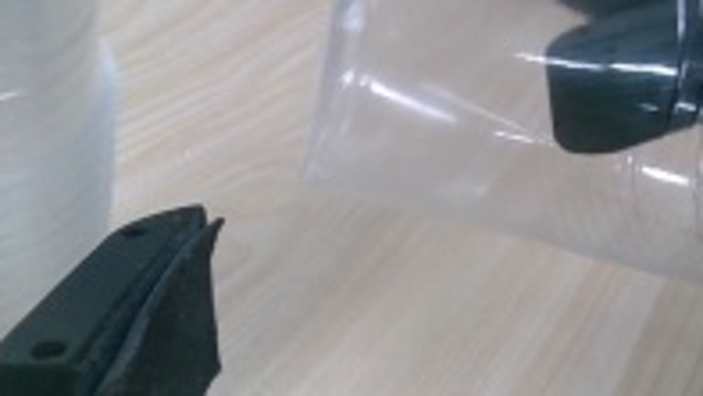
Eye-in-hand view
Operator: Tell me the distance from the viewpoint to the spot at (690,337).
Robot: roughly 284 millimeters
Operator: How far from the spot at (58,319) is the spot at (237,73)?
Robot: roughly 272 millimeters
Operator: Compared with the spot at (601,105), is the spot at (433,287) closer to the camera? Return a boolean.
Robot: false
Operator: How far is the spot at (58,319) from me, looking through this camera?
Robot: roughly 75 millimeters
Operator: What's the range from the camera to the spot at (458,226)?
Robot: roughly 298 millimeters
